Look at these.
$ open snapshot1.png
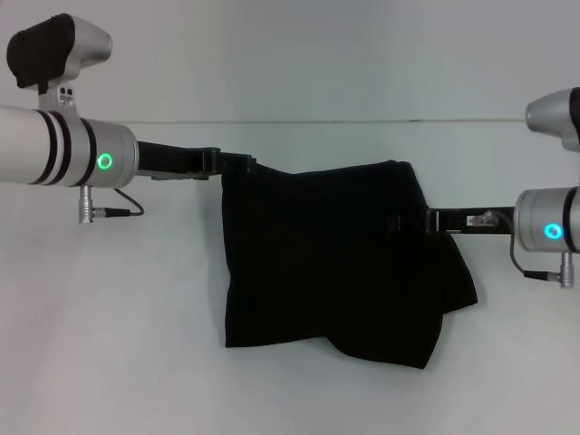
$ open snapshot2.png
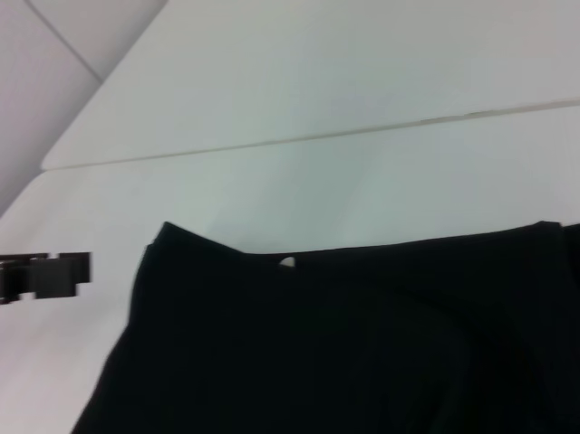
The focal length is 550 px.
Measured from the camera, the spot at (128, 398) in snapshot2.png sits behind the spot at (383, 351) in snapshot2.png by 6.9 cm.
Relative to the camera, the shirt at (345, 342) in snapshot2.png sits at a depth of 28.5 cm.
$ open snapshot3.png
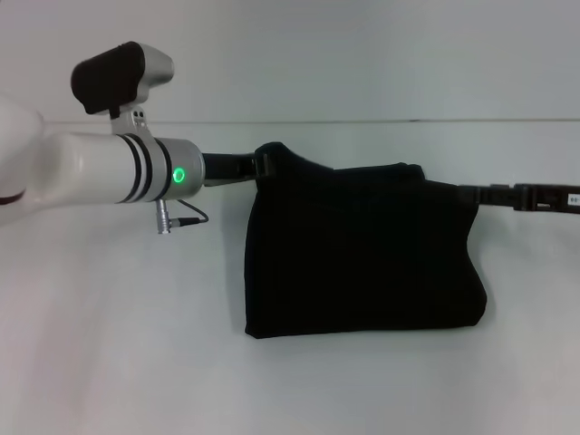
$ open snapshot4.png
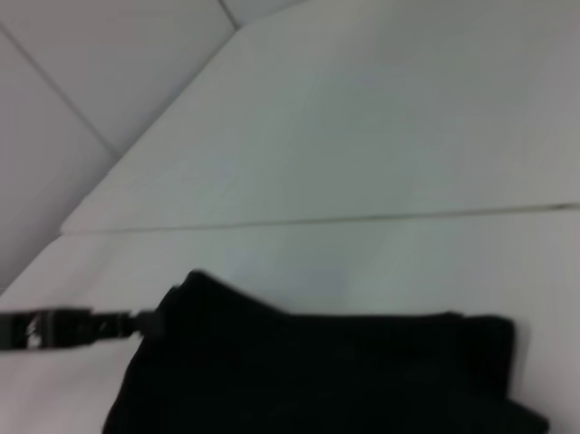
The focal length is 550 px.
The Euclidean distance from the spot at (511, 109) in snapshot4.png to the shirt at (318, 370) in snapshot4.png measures 27.9 cm.
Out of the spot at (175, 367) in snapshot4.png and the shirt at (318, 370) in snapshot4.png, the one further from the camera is the spot at (175, 367) in snapshot4.png.
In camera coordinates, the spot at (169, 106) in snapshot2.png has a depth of 62.3 cm.
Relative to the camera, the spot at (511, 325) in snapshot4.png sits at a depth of 31.4 cm.
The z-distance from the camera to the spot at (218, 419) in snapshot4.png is 36.9 cm.
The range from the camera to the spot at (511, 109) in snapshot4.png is 47.0 cm.
